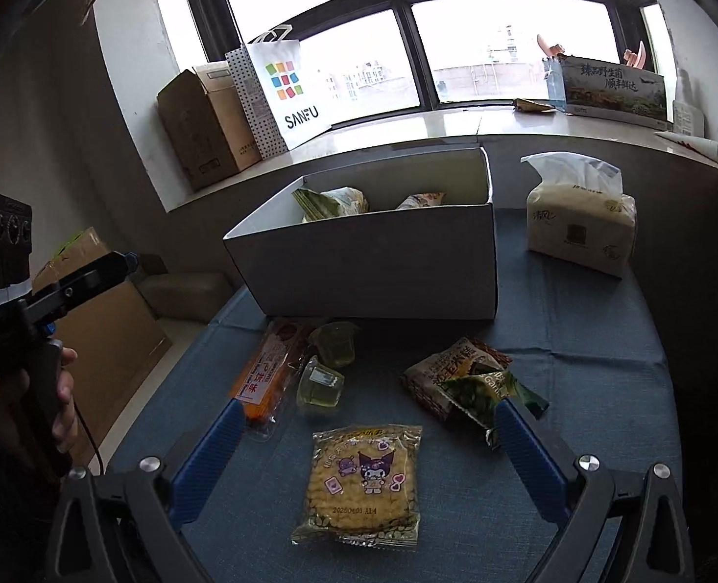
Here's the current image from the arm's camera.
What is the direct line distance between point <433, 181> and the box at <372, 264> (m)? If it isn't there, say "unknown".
0.204 m

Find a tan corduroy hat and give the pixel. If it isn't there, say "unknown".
unknown

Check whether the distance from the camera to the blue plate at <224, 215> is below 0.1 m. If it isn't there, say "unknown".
unknown

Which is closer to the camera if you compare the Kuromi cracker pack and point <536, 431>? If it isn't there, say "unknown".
point <536, 431>

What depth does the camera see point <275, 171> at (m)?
0.582 m

